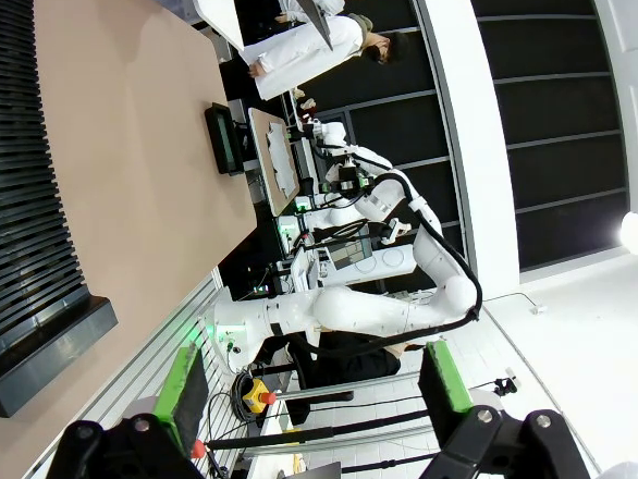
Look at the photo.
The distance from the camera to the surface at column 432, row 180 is 16 ft.
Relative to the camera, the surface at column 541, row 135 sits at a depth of 15 ft.
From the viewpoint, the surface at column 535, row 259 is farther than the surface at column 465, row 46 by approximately 3 ft.
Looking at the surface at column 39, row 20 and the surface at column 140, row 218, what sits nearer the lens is the surface at column 39, row 20.
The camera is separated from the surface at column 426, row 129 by 15 ft.
